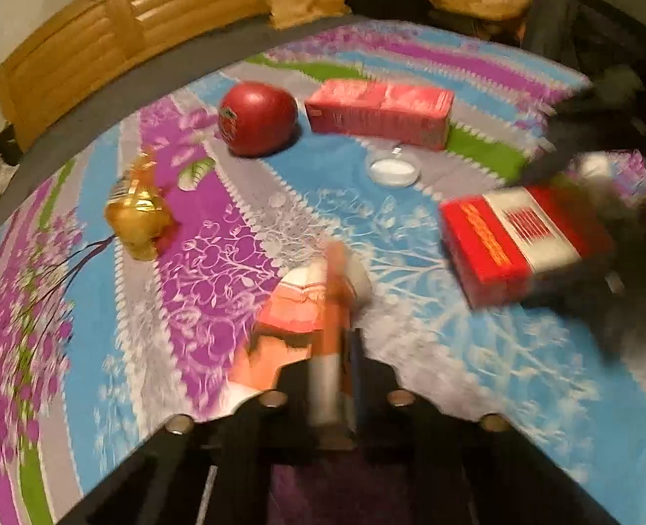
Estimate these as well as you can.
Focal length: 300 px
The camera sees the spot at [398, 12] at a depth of 86.3 cm.
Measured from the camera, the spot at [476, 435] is 6.1 cm away.
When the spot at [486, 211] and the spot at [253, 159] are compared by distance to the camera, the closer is the spot at [486, 211].
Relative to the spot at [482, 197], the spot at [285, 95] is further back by 10.9 cm.
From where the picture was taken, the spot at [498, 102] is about 26.8 cm away.
